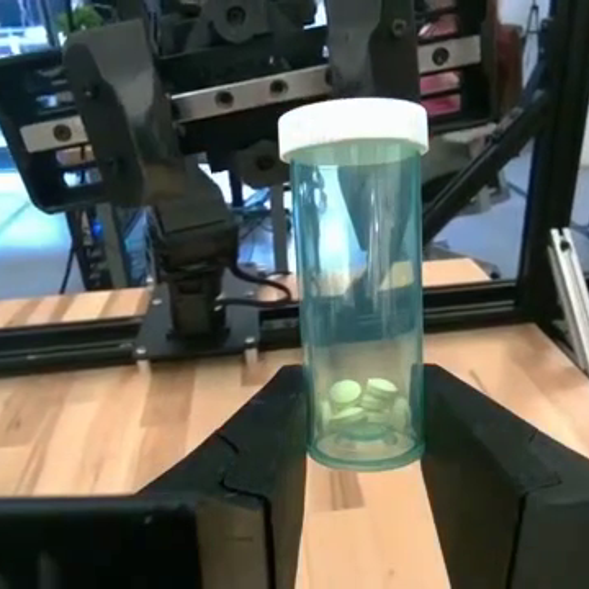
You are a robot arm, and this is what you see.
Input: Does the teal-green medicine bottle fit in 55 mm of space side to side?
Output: yes
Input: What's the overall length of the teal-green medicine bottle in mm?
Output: 66
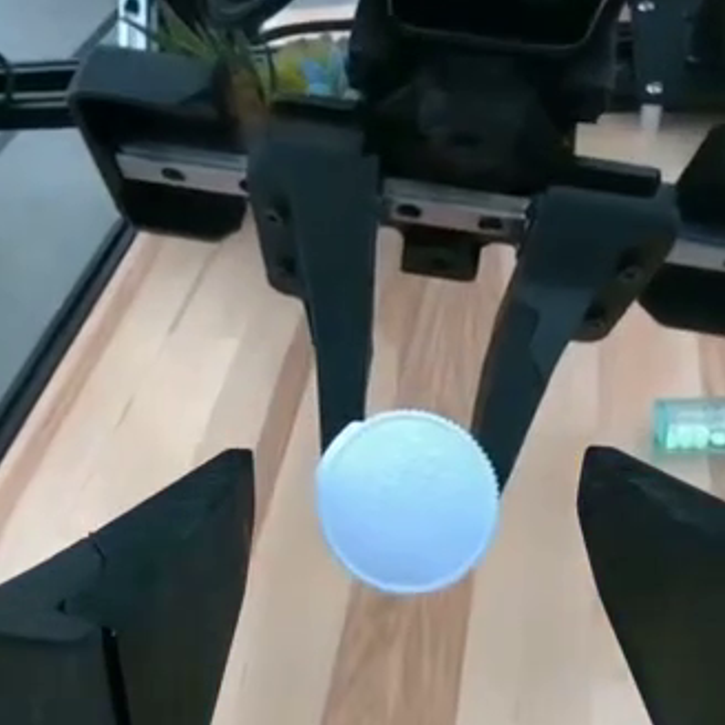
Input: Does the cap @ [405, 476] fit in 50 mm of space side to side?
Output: yes
